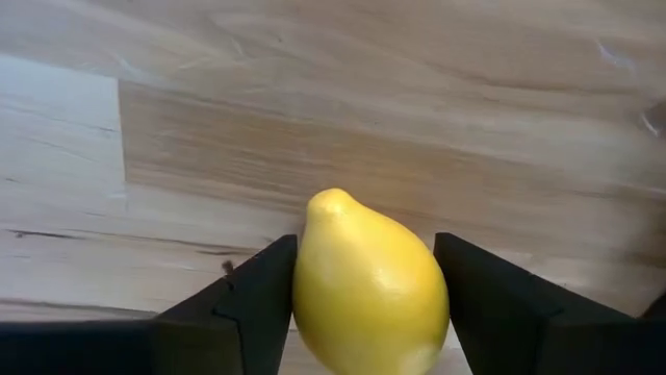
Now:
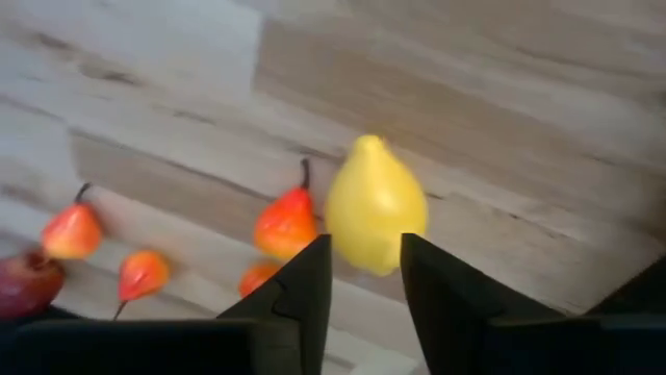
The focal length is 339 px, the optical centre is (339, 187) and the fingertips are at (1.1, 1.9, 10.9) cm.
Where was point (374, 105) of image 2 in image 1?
[306, 178]
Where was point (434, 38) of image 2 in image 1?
[369, 81]
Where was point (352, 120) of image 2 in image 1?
[279, 201]
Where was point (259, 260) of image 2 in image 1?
out of view
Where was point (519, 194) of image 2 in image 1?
[511, 250]
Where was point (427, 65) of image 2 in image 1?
[367, 116]
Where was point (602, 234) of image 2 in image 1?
[601, 276]
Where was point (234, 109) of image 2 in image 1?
[103, 215]
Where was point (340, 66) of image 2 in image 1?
[248, 134]
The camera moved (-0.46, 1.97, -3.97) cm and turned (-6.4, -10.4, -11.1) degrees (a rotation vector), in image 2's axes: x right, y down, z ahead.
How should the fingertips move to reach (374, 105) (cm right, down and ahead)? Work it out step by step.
In image 1: (306, 178)
Lens distortion: small
With the camera's turn undone = (306, 178) rotated by (6.4, 10.4, 11.1) degrees = (373, 140)
Disparity in y = 140 - 105 = 35 px
Pixels from centre = 140 - 187 = -47 px
Depth = (focal length * move down - pixels from centre * move ahead) / disparity = (339 * 1.97 - (-47) * (-3.97)) / 35 = (667.83 - 186.59) / 35 = 481.24 / 35 = 13.7 cm
Right of the camera = (x - centre x) * depth / focal length = (374 - 339) * 13.7 / 339 = 1.4 cm
Down from the camera = (y - centre y) * depth / focal length = (105 - 187) * 13.7 / 339 = -3.3 cm
From the fingertips = (right, down, depth) - fingertips = (1.4, -3.3, 13.7) - (1.1, 1.9, 10.9) = (0.3, -5.2, 2.8) cm
Between the fingers? no
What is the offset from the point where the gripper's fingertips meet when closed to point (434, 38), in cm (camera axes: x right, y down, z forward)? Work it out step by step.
In image 1: (369, 81)
Lens distortion: small
With the camera's turn undone = (369, 81) rotated by (6.4, 10.4, 11.1) degrees = (461, 47)
Disparity in x = 461 - 434 = 27 px
Pixels from centre = 461 - 339 = 122 px
Depth = (focal length * move right - pixels from centre * move ahead) / disparity = (339 * (-0.46) - 122 * (-3.97)) / 27 = (-155.94 - (-484.34)) / 27 = 328.4 / 27 = 12.2 cm
Right of the camera = (x - centre x) * depth / focal length = (434 - 339) * 12.2 / 339 = 3.4 cm
Down from the camera = (y - centre y) * depth / focal length = (38 - 187) * 12.2 / 339 = -5.4 cm
From the fingertips = (right, down, depth) - fingertips = (3.4, -5.4, 12.2) - (1.1, 1.9, 10.9) = (2.3, -7.3, 1.3) cm
Between the fingers? no
